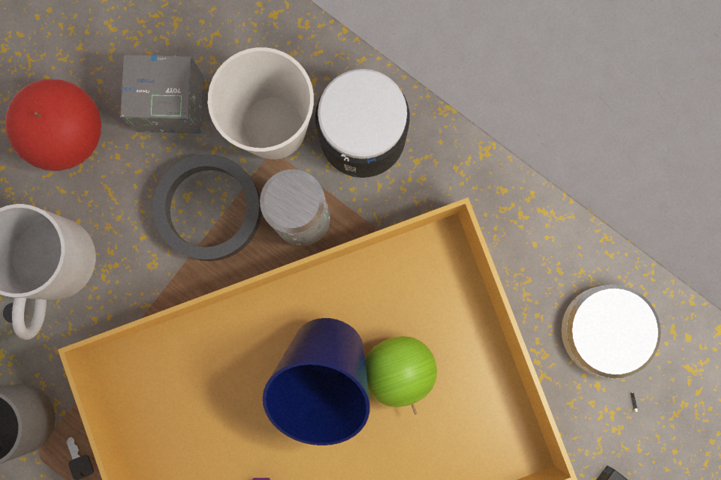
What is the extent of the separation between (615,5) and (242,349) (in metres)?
0.990

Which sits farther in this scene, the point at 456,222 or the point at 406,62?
the point at 406,62

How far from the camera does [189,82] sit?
865mm

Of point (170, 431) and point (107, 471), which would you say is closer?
point (107, 471)

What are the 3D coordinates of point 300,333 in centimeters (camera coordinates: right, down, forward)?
(-5.3, 8.3, 85.4)

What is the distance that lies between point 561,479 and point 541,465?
6.7cm

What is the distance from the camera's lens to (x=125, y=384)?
90.4cm

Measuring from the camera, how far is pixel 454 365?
35.61 inches

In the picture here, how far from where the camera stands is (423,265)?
2.996 feet

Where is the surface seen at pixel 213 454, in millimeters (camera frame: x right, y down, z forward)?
(-136, 200, 898)

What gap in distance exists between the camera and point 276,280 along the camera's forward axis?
0.912m

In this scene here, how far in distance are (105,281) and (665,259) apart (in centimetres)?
96.6

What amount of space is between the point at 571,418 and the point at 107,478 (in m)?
0.422

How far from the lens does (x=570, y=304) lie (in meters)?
0.903

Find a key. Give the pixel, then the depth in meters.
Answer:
(78, 461), 0.897 meters

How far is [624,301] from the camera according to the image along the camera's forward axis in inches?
34.55

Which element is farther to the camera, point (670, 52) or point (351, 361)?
point (670, 52)

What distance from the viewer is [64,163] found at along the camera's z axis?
0.874m
